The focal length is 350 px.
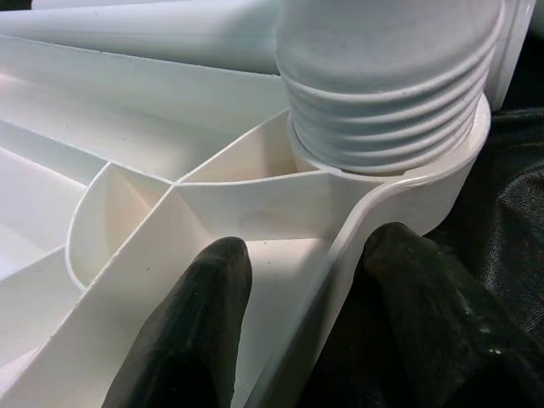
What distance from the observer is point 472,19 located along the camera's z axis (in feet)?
0.218

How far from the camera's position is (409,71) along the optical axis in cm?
6.8

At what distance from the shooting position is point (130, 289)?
0.361 ft

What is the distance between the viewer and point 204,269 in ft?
0.240

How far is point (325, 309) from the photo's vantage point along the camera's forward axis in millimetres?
86

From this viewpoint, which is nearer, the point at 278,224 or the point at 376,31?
the point at 376,31

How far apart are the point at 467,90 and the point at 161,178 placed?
0.347 ft

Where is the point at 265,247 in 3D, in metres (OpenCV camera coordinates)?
(-0.003, 0.016, 0.130)

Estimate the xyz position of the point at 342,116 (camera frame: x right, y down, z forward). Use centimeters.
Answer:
(1.5, -2.0, 7.7)

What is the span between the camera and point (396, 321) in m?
0.076

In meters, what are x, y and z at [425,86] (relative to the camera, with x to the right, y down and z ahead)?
(0.030, -0.024, 0.069)

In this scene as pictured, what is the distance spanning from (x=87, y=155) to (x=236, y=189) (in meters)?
0.090

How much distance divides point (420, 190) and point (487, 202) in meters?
0.029

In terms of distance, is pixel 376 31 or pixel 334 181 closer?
pixel 376 31

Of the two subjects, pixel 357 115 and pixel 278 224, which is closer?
pixel 357 115

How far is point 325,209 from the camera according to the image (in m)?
0.108

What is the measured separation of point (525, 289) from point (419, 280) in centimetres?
4.6

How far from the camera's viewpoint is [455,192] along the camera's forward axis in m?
0.105

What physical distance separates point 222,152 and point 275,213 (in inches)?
1.58

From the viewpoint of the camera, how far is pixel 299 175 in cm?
10.0
